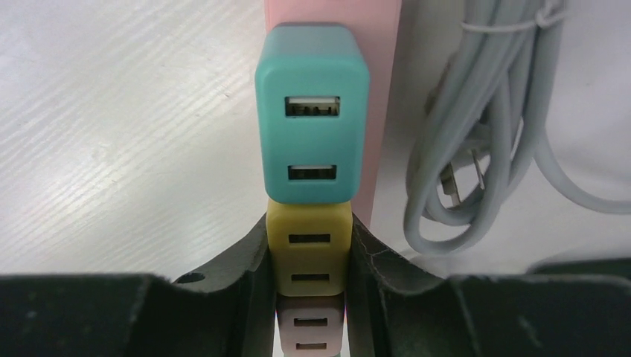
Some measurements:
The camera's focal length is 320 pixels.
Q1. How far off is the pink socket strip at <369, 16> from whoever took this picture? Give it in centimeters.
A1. 9.3 cm

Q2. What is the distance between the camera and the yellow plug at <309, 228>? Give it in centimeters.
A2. 9.7 cm

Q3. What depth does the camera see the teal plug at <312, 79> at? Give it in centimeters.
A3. 7.3 cm

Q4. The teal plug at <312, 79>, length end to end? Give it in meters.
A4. 0.050 m

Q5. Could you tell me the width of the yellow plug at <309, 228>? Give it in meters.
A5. 0.025 m

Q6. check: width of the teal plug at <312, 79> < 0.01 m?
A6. no

